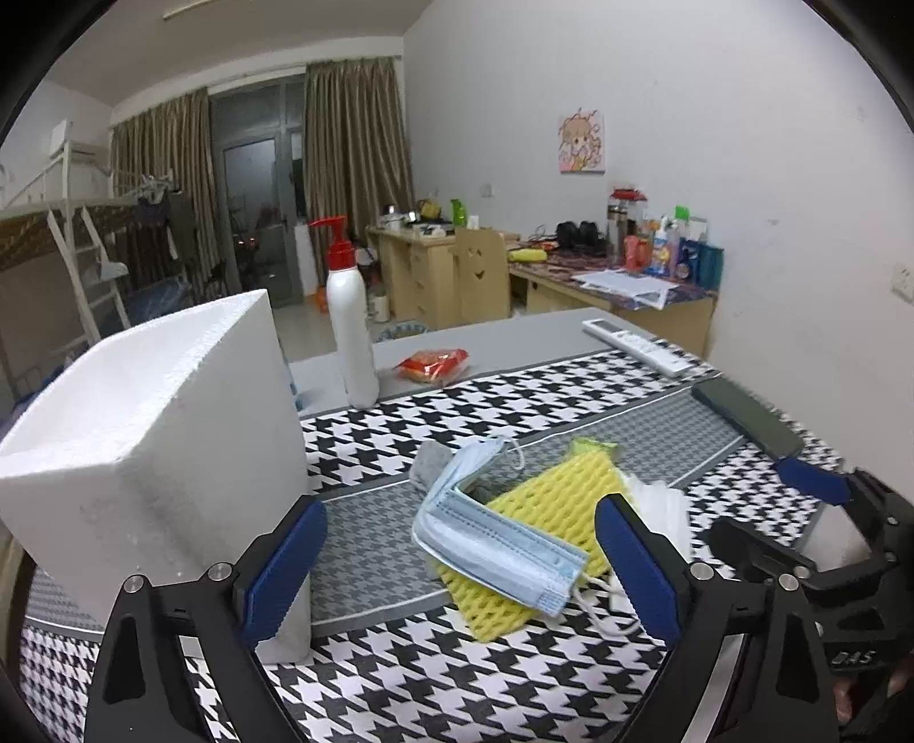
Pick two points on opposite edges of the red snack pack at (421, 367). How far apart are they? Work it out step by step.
Real size: about 7.9 cm
Endpoints: (397, 369), (463, 364)
Size in pixels = sqrt((463 - 397)^2 + (369 - 364)^2) = 66 px
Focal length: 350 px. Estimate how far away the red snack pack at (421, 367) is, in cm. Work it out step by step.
Depth = focal length * real size / size in pixels = 350 * 7.9 / 66 = 41.9 cm
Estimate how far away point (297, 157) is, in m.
2.771
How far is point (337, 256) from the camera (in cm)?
30.3
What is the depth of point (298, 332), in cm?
272.2
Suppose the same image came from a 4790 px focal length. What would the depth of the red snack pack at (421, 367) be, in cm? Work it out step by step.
Depth = focal length * real size / size in pixels = 4790 * 7.9 / 66 = 573.3 cm
